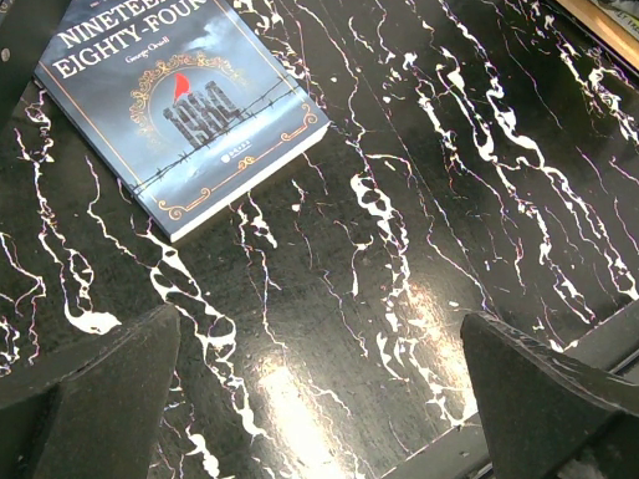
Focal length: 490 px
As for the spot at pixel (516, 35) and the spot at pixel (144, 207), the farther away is the spot at pixel (516, 35).
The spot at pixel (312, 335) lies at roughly 0.338 meters from the camera.
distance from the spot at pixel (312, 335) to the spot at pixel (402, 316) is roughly 0.071 meters
